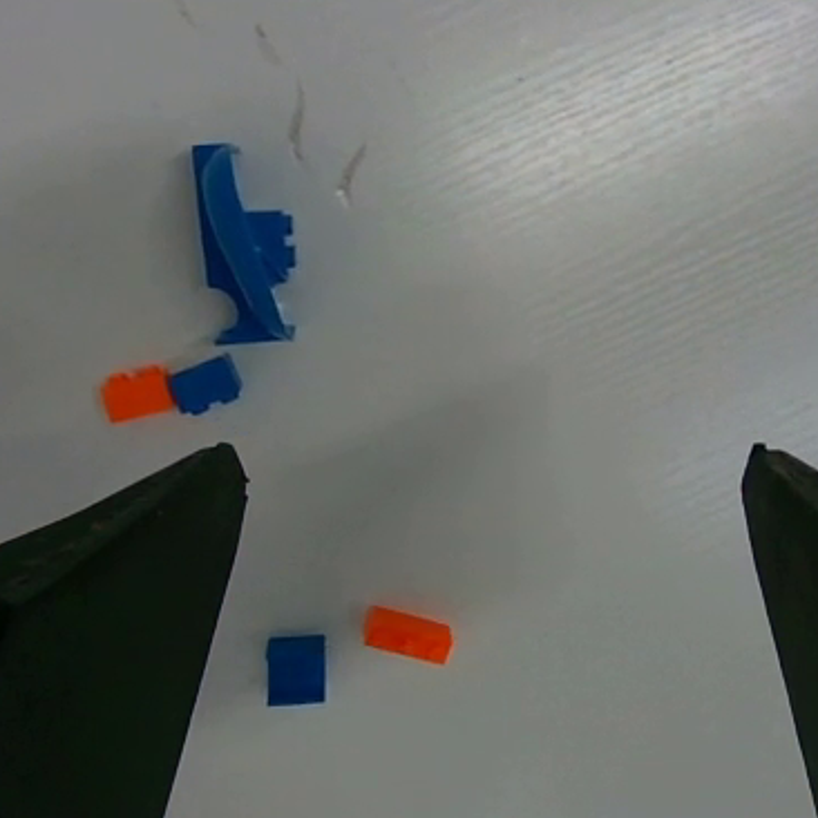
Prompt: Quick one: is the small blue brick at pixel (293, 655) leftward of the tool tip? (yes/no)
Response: Yes.

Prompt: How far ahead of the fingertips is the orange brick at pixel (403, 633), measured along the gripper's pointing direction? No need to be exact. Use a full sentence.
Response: The approach-axis offset between the TCP and the orange brick at pixel (403, 633) is 2 centimeters.

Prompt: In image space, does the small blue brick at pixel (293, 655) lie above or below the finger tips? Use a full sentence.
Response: The small blue brick at pixel (293, 655) appears below the finger tips in the picture.

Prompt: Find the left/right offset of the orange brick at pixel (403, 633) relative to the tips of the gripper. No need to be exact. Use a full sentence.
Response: Measured sideways from the fingers, the position of the orange brick at pixel (403, 633) is 3 centimeters left.

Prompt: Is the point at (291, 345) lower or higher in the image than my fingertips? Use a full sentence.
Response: The point at (291, 345) is higher in the image.

